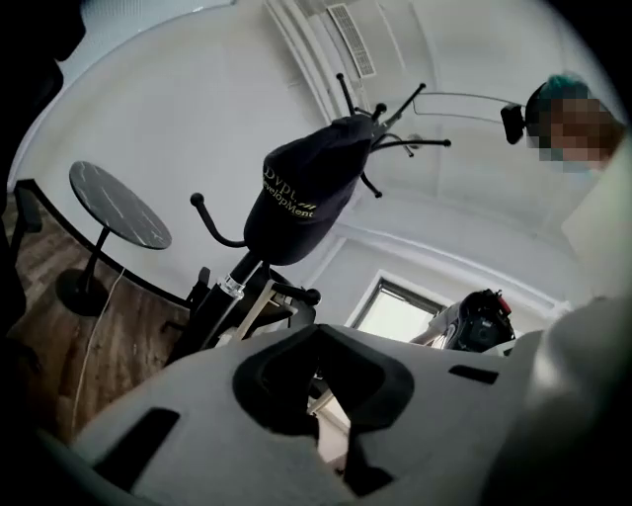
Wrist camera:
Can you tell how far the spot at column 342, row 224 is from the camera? 2.00 m
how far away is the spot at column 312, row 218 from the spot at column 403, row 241 1.67 m
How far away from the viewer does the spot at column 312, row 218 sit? 0.18 m
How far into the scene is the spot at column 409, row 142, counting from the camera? 0.28 m
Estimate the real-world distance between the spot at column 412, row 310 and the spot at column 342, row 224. 1.51 m
